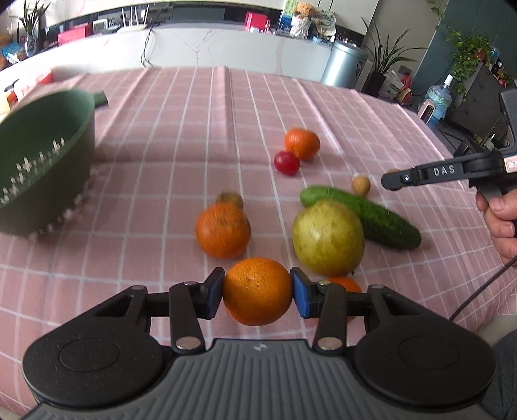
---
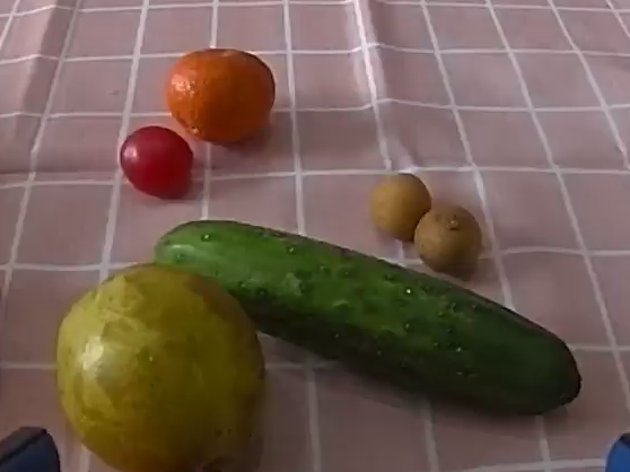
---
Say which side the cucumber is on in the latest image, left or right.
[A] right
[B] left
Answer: A
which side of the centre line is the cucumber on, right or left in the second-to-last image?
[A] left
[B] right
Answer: B
